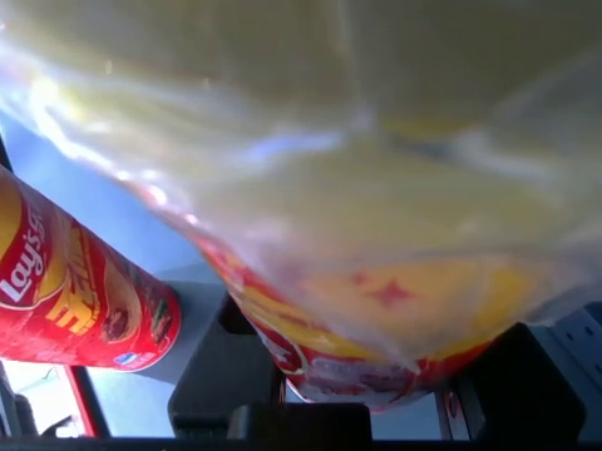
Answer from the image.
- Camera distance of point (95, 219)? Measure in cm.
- Approx. 33.9cm.
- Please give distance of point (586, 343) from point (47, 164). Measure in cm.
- Approx. 44.2cm.
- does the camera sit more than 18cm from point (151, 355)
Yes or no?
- Yes.
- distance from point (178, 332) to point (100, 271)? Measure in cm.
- Approx. 10.5cm.
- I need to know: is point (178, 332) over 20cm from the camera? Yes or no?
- Yes.
